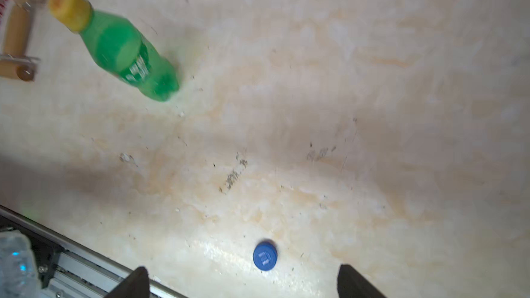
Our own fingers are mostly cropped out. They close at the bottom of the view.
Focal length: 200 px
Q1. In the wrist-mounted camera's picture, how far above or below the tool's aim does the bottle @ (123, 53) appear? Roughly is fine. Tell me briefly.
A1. About 9 cm up.

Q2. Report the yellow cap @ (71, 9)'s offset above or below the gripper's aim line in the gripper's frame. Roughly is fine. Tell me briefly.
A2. The gripper should go 13 cm up.

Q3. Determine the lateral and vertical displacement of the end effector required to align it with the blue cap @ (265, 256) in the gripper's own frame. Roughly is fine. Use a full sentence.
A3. The gripper should go 3 cm to the right and 13 cm down.

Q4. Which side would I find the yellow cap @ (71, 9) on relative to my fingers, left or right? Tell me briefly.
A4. I'm going with left.

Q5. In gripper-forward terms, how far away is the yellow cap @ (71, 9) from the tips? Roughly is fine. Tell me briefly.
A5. Approximately 16 cm.

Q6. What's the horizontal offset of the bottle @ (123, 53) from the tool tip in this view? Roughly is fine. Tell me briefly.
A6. About 14 cm to the left.

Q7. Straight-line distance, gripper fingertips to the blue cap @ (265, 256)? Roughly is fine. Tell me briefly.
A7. The blue cap @ (265, 256) is 18 cm away.

